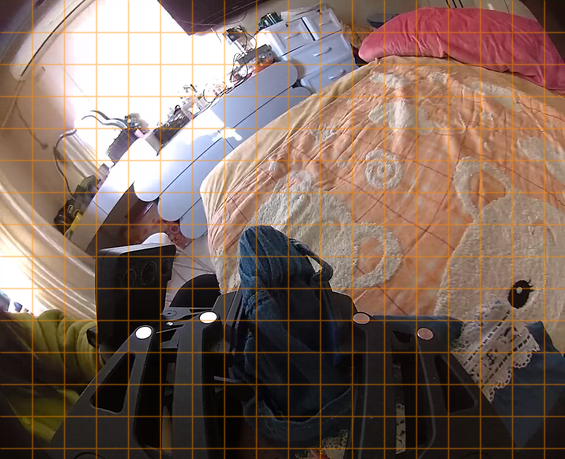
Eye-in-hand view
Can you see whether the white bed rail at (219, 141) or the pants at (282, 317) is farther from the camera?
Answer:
white bed rail
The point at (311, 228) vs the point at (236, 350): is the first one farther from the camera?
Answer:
Yes
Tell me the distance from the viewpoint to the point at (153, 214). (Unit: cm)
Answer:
132
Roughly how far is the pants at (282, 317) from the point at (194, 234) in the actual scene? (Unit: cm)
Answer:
139
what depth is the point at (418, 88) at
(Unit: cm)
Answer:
33
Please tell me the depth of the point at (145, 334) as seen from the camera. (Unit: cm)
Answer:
6
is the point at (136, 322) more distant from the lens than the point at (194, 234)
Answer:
No
